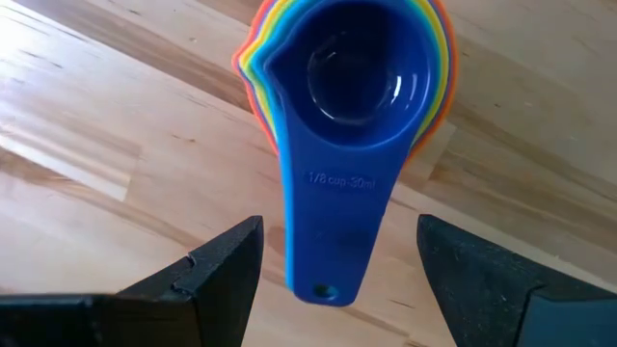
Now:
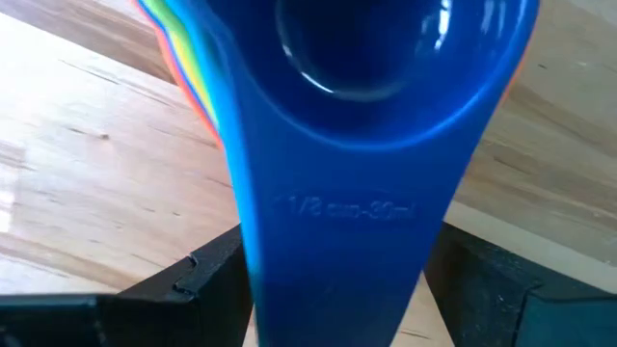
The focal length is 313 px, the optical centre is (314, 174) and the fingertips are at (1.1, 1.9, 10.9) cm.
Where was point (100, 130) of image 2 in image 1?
[190, 136]
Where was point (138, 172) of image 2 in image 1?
[211, 164]
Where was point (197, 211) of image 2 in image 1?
[247, 194]
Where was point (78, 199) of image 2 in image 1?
[171, 181]
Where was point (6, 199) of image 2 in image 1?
[126, 178]
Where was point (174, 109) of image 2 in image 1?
[240, 124]
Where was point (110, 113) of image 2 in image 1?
[197, 125]
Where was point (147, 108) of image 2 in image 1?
[222, 123]
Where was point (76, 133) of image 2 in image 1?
[174, 138]
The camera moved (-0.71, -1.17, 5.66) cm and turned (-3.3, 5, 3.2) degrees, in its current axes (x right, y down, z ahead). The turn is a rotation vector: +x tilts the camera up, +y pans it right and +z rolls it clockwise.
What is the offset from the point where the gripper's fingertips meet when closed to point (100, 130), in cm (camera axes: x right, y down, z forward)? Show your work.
In image 1: (190, 136)
Lens distortion: small
Corrected for the turn = (190, 136) rotated by (3.3, -5, -3.2) degrees = (153, 124)
Parallax in x = 153 - 100 = 53 px
Pixels from centre = 153 - 314 = -161 px
Depth = (focal length × move right - pixels from centre × move ahead) / parallax = (313 × (-0.71) - (-161) × 5.66) / 53 = (-222.23 - (-911.26)) / 53 = 689.03 / 53 = 13.0 cm
Right of the camera = (x - centre x) × depth / focal length = (100 - 314) × 13.0 / 313 = -8.9 cm
Down from the camera = (y - centre y) × depth / focal length = (130 - 174) × 13.0 / 313 = -1.8 cm
Offset = (right, down, depth) - fingertips = (-8.9, -1.8, 13.0) - (1.1, 1.9, 10.9) = (-10.0, -3.7, 2.1) cm
Between the fingers? no
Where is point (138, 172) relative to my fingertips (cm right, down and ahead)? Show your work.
In image 1: (211, 164)
Lens distortion: small
Corrected for the turn = (211, 164) rotated by (3.3, -5, -3.2) degrees = (178, 152)
Parallax in x = 178 - 138 = 40 px
Pixels from centre = 178 - 314 = -136 px
Depth = (focal length × move right - pixels from centre × move ahead) / parallax = (313 × (-0.71) - (-136) × 5.66) / 40 = (-222.23 - (-769.76)) / 40 = 547.53 / 40 = 13.7 cm
Right of the camera = (x - centre x) × depth / focal length = (138 - 314) × 13.7 / 313 = -7.7 cm
Down from the camera = (y - centre y) × depth / focal length = (172 - 174) × 13.7 / 313 = -0.1 cm
Offset = (right, down, depth) - fingertips = (-7.7, -0.1, 13.7) - (1.1, 1.9, 10.9) = (-8.8, -2.0, 2.8) cm
Between the fingers? no
